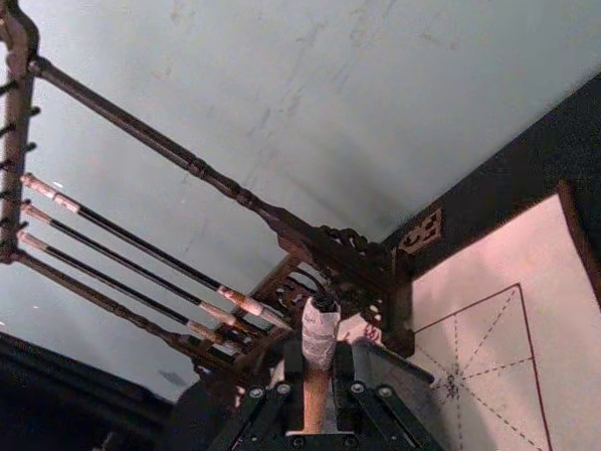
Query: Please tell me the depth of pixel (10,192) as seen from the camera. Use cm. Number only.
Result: 34.5
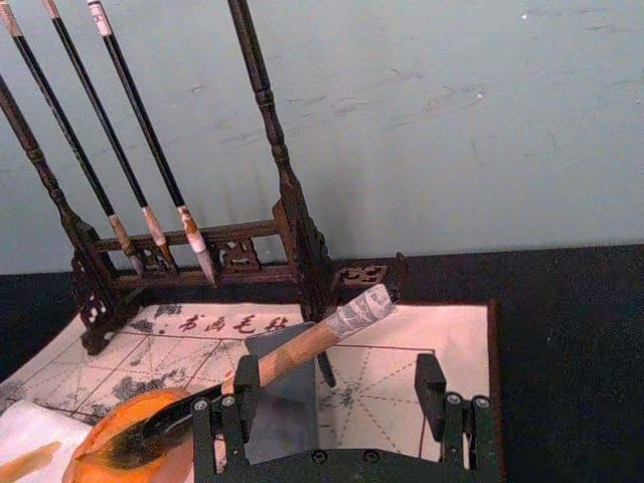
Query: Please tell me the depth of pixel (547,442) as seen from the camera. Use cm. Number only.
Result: 22.5
